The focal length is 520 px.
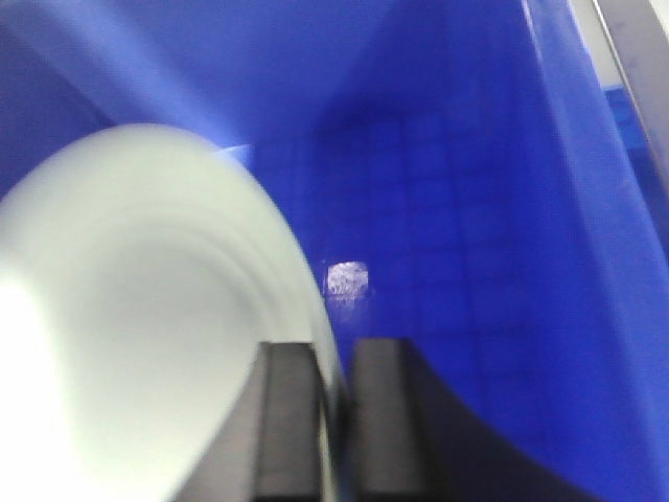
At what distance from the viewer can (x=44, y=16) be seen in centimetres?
34.7

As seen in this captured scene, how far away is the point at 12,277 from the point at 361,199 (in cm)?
26.0

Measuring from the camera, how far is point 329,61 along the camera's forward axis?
14.73 inches

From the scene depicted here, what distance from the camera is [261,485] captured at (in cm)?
7.3

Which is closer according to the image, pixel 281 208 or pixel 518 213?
pixel 518 213

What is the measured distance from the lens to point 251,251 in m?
0.16

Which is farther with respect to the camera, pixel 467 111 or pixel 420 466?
pixel 467 111

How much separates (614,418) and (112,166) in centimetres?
18.5

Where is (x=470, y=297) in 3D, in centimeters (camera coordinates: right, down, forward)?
(8.8, 4.1, 33.4)

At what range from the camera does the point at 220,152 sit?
453 mm

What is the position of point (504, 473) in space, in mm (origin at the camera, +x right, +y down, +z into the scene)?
(23, 33, 71)

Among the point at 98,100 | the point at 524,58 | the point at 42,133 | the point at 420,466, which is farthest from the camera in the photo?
the point at 98,100

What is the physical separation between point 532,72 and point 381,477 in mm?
193

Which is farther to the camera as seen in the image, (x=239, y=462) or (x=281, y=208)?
(x=281, y=208)

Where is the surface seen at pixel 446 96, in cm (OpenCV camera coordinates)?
(8.6, -10.6, 39.9)

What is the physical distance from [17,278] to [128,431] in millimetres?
62

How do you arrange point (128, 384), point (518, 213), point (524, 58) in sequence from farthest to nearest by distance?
point (518, 213), point (524, 58), point (128, 384)

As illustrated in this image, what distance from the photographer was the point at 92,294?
0.18 m

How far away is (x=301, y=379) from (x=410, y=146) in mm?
329

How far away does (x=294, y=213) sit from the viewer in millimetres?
404

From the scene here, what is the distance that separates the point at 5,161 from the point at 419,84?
289 millimetres

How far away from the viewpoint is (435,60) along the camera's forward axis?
0.37 m

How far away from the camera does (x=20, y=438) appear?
6.76 inches
